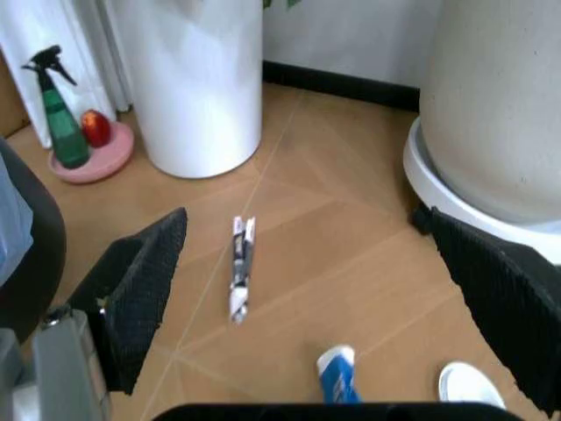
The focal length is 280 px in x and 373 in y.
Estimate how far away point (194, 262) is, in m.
0.58
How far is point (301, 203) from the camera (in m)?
0.68
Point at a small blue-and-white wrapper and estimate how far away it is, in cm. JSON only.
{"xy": [337, 373], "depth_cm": 40.2}
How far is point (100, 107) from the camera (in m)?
0.82
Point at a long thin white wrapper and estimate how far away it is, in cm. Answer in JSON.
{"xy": [241, 266], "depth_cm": 52.7}
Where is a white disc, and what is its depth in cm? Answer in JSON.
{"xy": [472, 384], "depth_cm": 42.9}
